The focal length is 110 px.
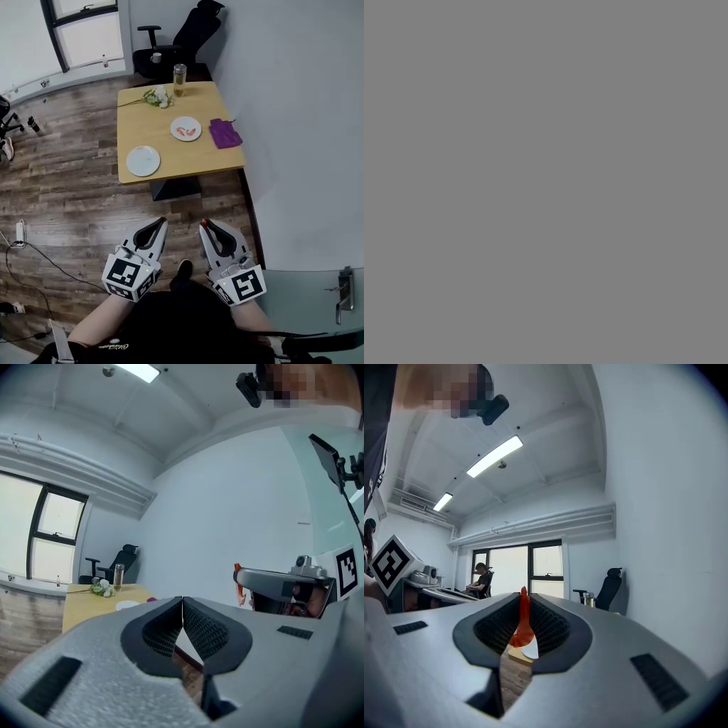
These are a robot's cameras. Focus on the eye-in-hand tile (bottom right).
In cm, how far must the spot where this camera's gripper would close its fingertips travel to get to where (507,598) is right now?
1.8

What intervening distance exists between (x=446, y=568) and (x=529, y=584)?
3.511 meters

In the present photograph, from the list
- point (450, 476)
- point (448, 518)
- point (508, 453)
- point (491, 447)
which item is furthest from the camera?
point (448, 518)

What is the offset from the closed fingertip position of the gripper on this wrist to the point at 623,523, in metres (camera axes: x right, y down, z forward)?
(1.136, -0.355, 1.294)

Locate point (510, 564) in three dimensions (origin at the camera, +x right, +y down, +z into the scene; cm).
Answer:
(-101.5, 53.8, 298.8)

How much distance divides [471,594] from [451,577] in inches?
103.71

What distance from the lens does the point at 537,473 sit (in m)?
2.315

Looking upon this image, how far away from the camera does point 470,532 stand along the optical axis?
331.8cm

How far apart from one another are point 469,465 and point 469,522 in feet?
7.799

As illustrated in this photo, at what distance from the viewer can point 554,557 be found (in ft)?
8.504

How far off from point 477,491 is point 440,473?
3.871 feet

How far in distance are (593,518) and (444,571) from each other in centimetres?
519.8

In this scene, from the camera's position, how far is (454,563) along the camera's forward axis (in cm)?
339.2

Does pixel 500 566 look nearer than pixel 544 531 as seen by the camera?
No

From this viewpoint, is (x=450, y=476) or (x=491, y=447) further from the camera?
(x=450, y=476)

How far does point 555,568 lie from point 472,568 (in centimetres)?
319.7

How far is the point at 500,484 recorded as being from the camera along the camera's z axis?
8.117 ft

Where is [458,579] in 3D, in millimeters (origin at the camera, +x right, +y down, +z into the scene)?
(-3395, 1400, 3316)

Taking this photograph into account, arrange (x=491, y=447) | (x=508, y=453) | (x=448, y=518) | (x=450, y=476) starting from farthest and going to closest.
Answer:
(x=448, y=518) → (x=450, y=476) → (x=491, y=447) → (x=508, y=453)

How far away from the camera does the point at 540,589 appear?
2583 mm

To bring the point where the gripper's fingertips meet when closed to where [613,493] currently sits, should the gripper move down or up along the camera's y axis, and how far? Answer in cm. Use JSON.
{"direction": "up", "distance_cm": 84.4}

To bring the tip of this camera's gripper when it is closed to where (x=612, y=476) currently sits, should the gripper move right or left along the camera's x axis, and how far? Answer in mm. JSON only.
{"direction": "right", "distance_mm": 1024}

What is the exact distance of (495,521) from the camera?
9.550 feet

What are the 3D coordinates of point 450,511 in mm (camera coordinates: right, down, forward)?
(-3660, -1352, 3048)

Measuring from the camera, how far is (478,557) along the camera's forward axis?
358.1 centimetres

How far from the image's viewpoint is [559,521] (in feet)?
6.852

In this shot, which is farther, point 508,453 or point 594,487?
point 594,487
